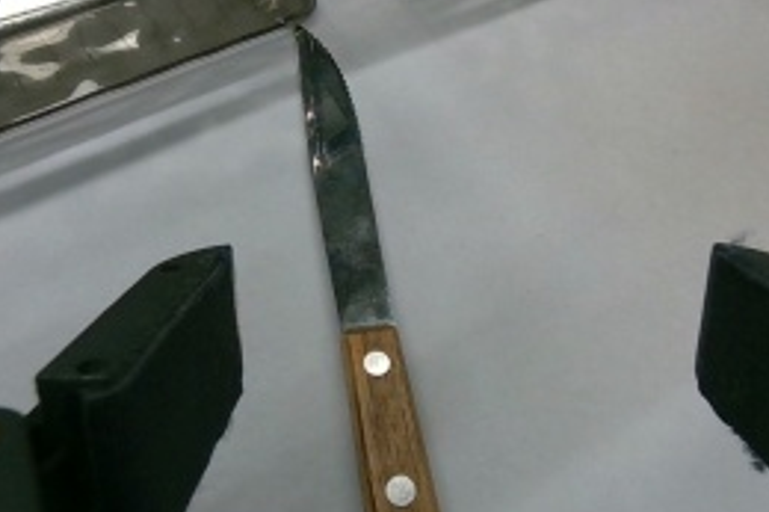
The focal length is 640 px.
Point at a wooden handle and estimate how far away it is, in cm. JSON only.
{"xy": [400, 495], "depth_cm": 12.7}
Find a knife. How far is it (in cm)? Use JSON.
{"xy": [391, 439], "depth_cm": 13.4}
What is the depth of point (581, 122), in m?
0.198
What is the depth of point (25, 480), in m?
0.056
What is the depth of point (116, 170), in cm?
17.2
